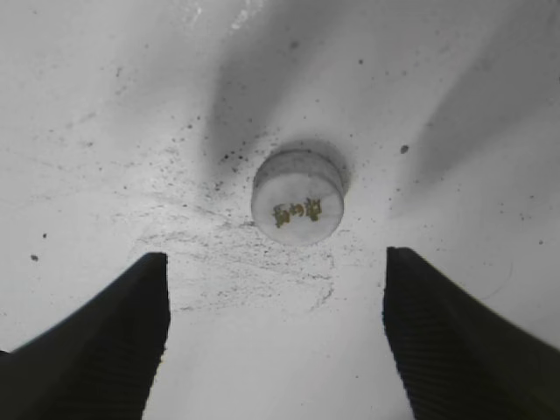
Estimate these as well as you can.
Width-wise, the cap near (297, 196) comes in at 28 mm.
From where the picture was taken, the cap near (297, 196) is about 127 mm away.
